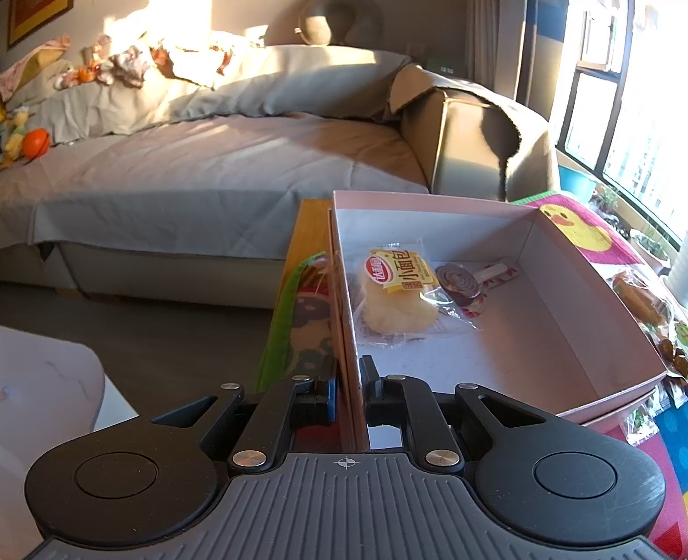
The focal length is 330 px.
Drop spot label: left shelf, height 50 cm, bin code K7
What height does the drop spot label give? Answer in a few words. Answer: 50 cm
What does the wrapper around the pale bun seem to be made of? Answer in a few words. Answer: Clear plastic
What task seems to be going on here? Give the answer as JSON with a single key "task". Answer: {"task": "moving snacks into or out of an open box"}
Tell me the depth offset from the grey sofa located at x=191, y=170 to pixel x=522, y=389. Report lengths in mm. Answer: -479
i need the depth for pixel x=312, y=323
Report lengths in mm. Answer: 235
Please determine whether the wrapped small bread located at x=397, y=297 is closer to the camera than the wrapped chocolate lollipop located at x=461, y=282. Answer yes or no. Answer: Yes.
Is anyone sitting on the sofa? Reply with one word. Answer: No
